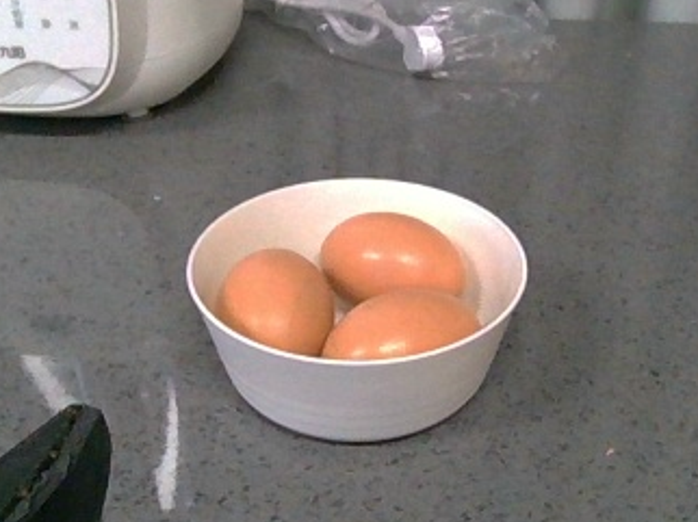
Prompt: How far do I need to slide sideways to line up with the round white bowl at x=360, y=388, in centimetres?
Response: Something like 1.2 cm left.

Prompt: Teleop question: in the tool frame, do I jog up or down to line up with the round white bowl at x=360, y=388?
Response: The gripper should go down.

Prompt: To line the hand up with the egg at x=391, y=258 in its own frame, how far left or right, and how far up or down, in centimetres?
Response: It's 0.2 cm left and 9.8 cm down.

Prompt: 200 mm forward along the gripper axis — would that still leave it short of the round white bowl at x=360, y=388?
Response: No

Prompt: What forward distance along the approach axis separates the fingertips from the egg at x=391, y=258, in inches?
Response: Close to 7.8 in.

